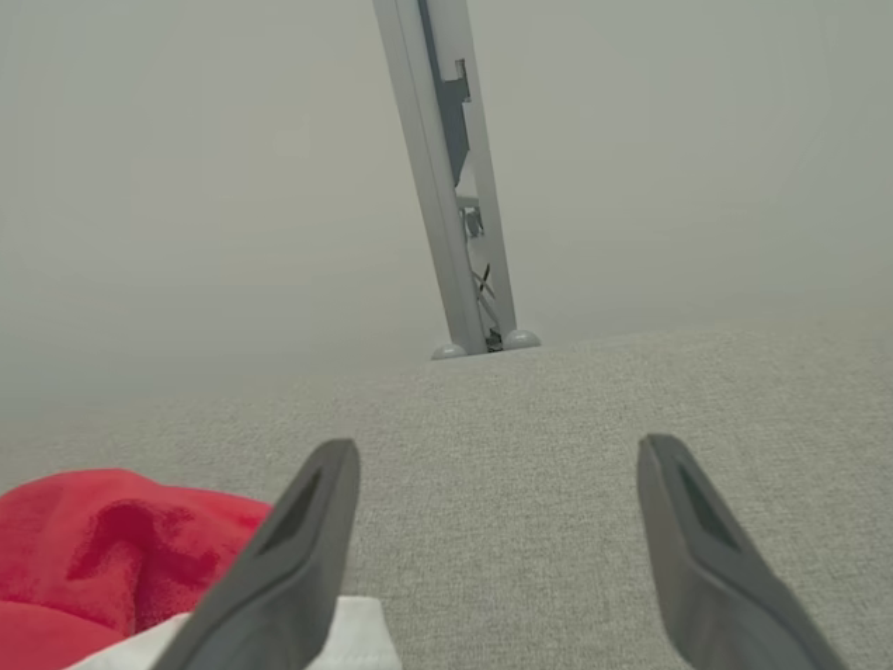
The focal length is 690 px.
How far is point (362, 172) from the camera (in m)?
0.637
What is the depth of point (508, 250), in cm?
68.2
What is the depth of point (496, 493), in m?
0.281
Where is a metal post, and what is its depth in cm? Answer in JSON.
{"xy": [434, 117], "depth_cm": 61.8}
